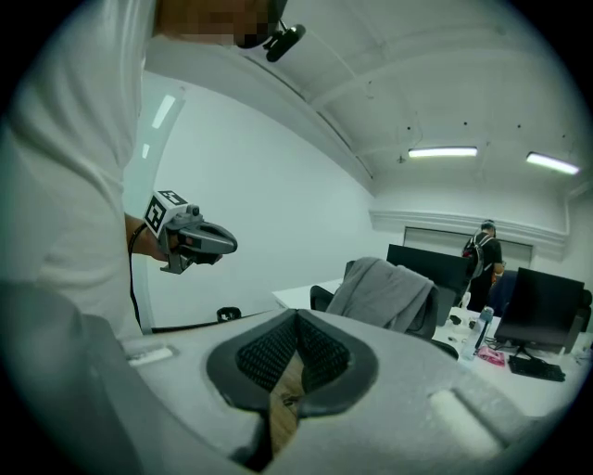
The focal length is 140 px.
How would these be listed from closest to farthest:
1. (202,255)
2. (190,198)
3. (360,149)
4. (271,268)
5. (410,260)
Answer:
(202,255), (410,260), (190,198), (271,268), (360,149)

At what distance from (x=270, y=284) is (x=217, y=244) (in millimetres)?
1693

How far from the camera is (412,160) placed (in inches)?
107.14

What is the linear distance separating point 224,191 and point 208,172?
0.255m

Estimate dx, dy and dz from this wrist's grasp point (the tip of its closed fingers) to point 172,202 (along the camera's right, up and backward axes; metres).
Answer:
(-0.230, 0.119, -0.105)

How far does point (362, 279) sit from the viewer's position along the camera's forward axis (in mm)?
339

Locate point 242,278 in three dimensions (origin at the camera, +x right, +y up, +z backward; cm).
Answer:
(-63.2, -48.7, -152.7)

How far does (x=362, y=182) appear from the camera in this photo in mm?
3551

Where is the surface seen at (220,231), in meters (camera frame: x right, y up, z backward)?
(-0.158, 0.012, -0.270)

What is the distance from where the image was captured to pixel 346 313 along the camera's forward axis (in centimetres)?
32.4

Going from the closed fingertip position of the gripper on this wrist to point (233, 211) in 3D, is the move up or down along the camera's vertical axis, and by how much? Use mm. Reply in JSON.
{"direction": "up", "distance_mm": 318}

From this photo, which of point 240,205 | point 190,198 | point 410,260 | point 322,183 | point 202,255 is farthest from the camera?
point 322,183

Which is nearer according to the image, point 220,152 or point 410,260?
point 410,260

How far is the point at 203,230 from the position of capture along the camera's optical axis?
0.266 meters

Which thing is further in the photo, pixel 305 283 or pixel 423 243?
pixel 423 243

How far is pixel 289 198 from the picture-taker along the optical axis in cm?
183.1

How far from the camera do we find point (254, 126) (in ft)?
4.483

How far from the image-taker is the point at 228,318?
1.353 metres

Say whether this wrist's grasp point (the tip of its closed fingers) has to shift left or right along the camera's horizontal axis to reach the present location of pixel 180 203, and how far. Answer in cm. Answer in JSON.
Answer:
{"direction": "left", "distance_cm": 22.7}

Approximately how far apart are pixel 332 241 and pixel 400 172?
311.5cm

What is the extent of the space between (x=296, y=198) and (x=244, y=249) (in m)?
0.980

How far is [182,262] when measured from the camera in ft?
0.781

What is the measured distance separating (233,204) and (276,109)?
5.600 feet

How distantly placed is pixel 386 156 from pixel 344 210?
7.021 ft

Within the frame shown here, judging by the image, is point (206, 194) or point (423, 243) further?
point (423, 243)

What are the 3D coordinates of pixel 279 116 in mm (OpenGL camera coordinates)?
(-268, 1879, -1767)

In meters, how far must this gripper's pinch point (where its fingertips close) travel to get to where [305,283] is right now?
2.252
